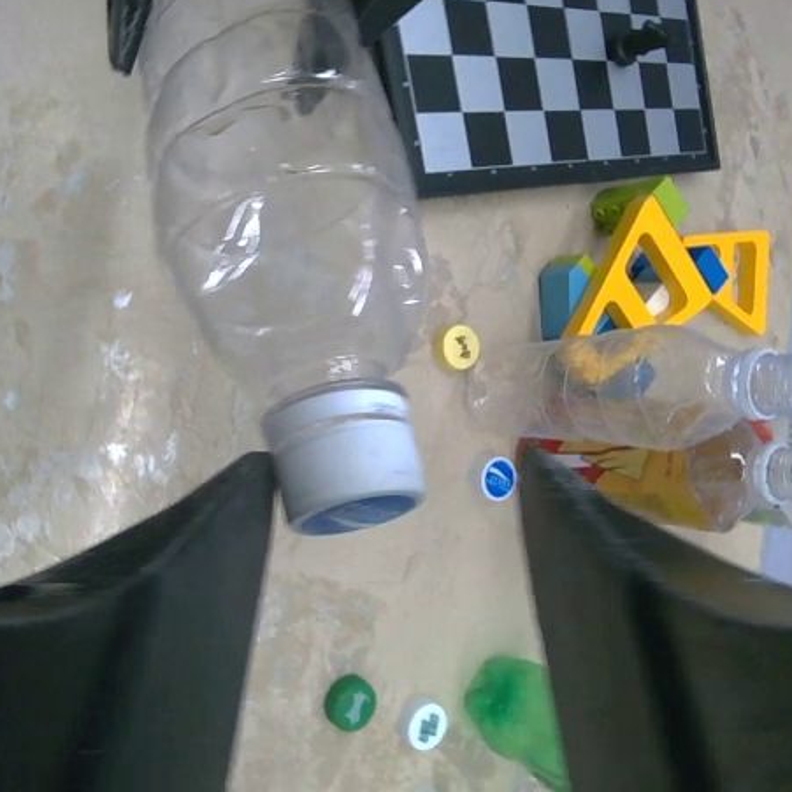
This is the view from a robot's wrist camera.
the white cap at column 341, row 441 fingertip range (inches): 0.8
the green bottle at column 510, row 705 from gripper fingertips (inches): 13.4
the yellow cap at column 459, row 343 horizontal offset from tool tip (inches; positive means right): +1.5
